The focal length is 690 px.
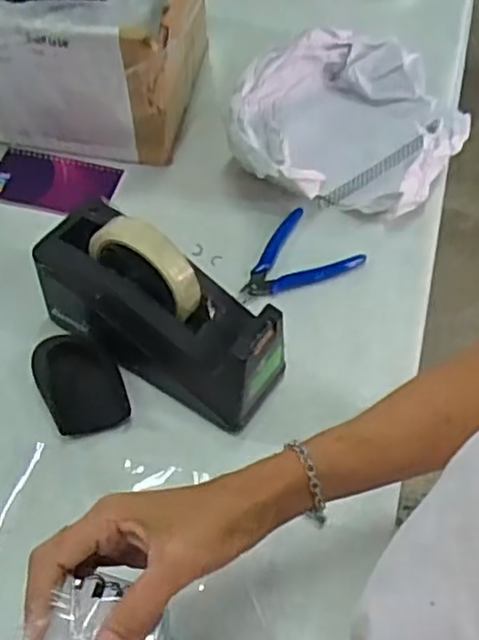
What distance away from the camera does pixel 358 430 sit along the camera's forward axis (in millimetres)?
386

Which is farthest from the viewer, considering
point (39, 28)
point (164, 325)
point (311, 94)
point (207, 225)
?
point (311, 94)

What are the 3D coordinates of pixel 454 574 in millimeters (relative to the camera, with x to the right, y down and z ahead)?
(78, 93, 251)

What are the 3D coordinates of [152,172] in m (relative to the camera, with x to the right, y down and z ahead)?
(-0.092, -0.154, 0.730)

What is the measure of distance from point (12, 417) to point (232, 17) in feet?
1.988

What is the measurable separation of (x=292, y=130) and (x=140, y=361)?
341mm

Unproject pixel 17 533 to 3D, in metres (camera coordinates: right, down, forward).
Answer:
(-0.166, 0.160, 0.494)

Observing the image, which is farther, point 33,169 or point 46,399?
point 33,169

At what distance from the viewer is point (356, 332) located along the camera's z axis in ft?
2.020

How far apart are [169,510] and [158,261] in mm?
210

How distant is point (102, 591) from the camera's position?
348mm

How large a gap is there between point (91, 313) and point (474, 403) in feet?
0.997

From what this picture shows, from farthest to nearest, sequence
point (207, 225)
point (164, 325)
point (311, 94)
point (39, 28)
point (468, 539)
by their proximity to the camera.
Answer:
point (311, 94)
point (207, 225)
point (39, 28)
point (164, 325)
point (468, 539)

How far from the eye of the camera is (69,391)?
542mm

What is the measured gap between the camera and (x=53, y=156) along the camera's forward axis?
73.2 cm

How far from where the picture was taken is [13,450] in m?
0.534

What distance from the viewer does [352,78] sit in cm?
80.5

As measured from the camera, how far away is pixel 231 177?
29.42 inches

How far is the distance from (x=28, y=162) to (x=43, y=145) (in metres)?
0.032

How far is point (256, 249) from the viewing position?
0.679m

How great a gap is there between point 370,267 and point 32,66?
36.5 centimetres

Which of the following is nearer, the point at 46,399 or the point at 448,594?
the point at 448,594

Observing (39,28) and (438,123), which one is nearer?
(39,28)
